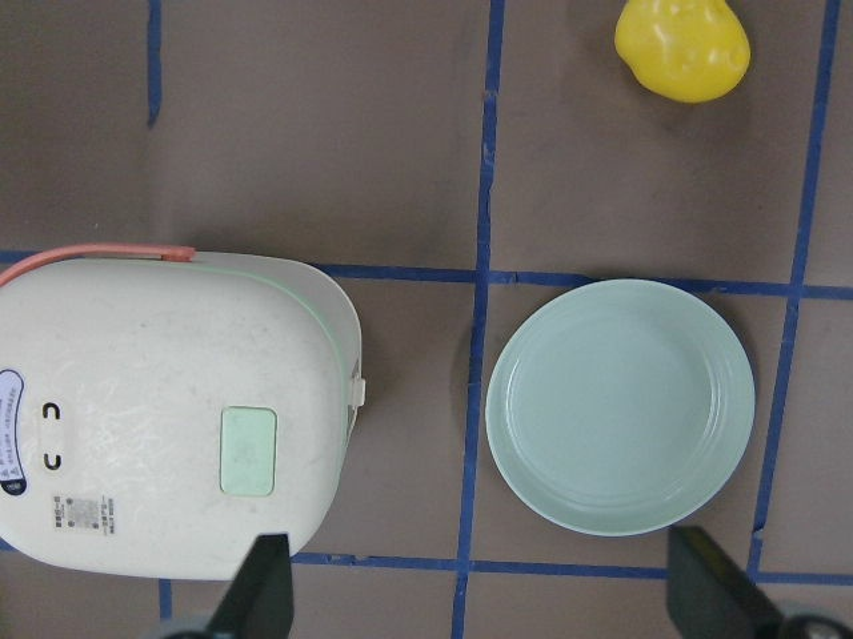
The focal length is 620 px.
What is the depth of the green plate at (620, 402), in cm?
47.5
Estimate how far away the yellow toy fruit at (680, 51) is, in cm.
39.5
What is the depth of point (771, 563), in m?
0.51
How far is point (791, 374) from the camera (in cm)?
48.4
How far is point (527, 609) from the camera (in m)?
0.52
